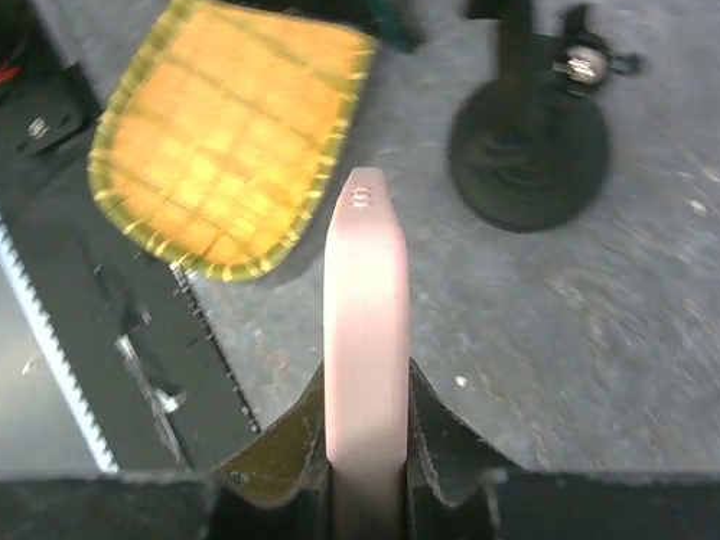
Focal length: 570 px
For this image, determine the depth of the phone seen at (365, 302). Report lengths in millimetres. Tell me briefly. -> Depth: 78 mm.
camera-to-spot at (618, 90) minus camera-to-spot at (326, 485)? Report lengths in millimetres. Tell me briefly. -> Roughly 322 mm.
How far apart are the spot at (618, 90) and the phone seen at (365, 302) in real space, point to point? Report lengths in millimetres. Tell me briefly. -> Just about 384 mm.
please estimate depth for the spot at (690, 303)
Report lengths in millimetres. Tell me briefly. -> It's about 380 mm away.
